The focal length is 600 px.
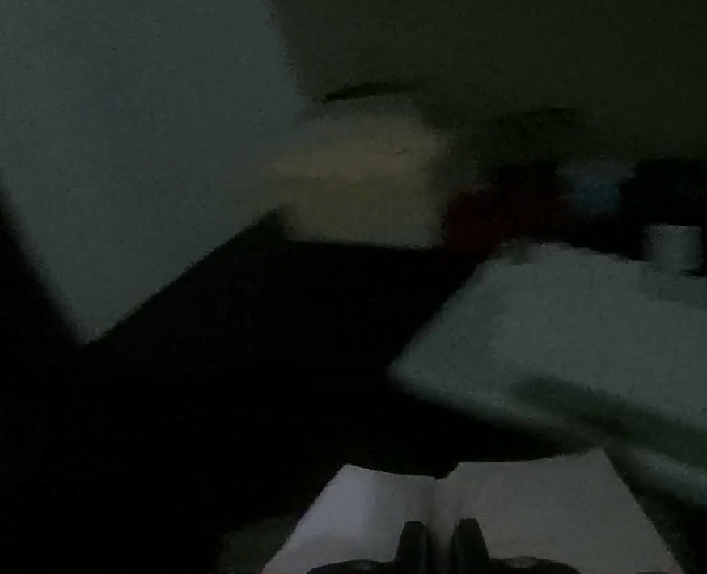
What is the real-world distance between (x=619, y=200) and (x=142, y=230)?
1.001m

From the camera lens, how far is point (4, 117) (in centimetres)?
97.4

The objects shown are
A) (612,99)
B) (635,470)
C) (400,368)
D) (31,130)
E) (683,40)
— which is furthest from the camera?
(31,130)

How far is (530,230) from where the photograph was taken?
0.426 meters

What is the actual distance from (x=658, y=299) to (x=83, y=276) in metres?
1.134

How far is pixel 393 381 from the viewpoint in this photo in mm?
359

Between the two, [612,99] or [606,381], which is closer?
[606,381]

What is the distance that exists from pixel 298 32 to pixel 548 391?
0.545 m

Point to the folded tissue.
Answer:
(522, 505)

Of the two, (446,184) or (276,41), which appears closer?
(446,184)

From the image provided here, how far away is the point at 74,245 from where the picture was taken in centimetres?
115.0

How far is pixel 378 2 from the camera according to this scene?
577mm

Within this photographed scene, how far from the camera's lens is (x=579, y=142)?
0.513 m

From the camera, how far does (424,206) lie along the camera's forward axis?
1.510 ft

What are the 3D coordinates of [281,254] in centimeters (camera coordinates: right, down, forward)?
(-6.4, -3.0, 54.4)

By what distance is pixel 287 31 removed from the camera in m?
0.683

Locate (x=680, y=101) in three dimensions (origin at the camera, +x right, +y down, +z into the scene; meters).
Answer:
(0.253, -0.160, 0.427)

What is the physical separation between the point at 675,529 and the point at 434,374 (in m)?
0.152
